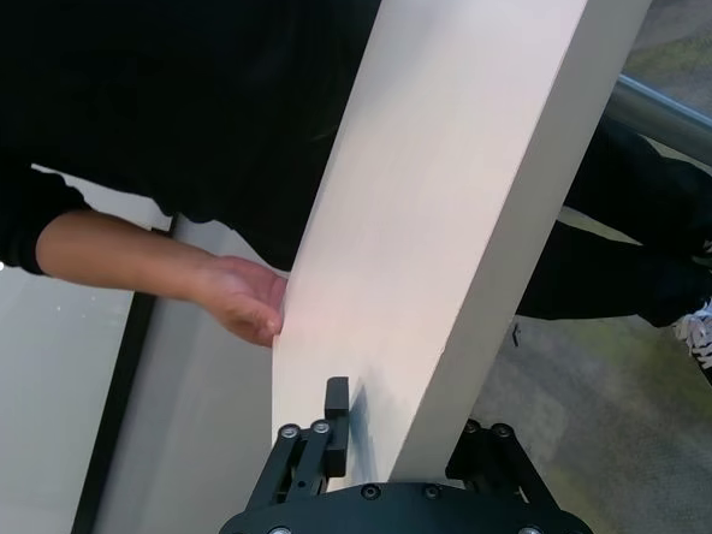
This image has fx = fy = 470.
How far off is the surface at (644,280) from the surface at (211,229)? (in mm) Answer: approx 985 mm
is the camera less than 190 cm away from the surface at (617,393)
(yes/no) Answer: Yes
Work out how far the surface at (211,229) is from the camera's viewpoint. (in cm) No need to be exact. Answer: The surface at (211,229) sits about 124 cm away.
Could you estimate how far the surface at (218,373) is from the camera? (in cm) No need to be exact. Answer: Approximately 133 cm.
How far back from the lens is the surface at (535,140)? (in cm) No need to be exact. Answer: I'd estimate 12 cm.
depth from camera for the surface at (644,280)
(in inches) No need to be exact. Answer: 29 in.
